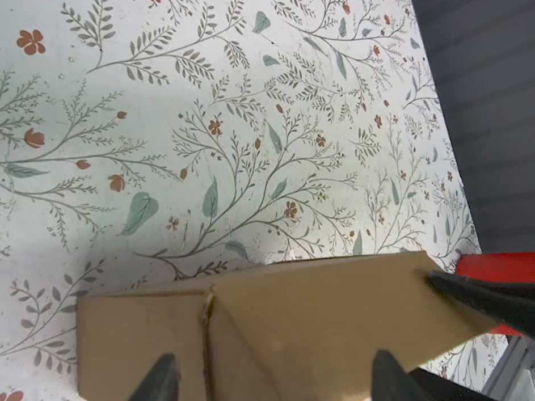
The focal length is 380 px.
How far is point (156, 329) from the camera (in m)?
0.153
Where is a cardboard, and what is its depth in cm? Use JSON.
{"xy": [274, 334], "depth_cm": 12.2}
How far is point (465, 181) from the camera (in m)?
0.722
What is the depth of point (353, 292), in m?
0.159
